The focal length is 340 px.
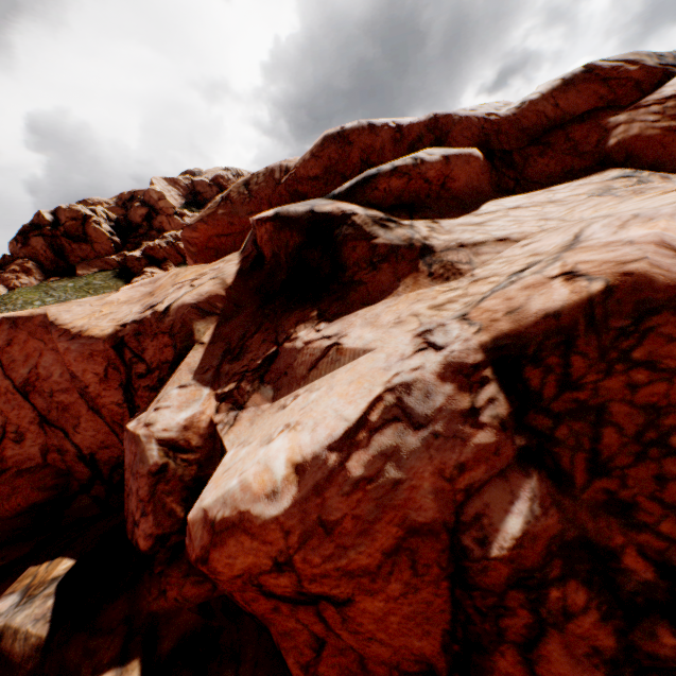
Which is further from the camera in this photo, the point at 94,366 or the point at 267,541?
the point at 94,366

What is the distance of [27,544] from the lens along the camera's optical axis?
1548 cm

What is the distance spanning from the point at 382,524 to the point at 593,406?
3.86 m

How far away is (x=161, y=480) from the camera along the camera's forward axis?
9701mm

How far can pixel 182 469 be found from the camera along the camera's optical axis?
993 cm

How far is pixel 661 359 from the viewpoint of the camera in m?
5.02

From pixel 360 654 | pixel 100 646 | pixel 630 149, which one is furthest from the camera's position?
pixel 630 149

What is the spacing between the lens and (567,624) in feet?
15.5

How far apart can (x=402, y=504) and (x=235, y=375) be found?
782cm

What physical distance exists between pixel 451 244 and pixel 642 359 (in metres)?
6.99

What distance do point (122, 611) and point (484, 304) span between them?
12.2 meters

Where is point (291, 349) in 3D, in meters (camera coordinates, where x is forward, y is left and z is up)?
(11.33, 1.56, -0.38)

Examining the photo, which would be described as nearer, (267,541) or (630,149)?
(267,541)

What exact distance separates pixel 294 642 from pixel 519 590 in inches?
184

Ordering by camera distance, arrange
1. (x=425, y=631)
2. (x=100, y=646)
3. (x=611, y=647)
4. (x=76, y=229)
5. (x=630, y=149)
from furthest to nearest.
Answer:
1. (x=76, y=229)
2. (x=630, y=149)
3. (x=100, y=646)
4. (x=425, y=631)
5. (x=611, y=647)

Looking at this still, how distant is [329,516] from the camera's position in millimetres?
5611

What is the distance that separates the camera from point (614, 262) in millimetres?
6121

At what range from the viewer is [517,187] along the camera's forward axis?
15.5 metres

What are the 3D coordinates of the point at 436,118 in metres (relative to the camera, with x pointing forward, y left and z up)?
(17.56, -5.10, 11.38)

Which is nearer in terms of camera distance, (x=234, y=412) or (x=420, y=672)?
(x=420, y=672)

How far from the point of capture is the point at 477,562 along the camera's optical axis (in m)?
5.07

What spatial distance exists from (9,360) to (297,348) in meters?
17.0

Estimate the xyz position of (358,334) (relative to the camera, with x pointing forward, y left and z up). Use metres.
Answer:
(9.79, -0.58, 0.10)
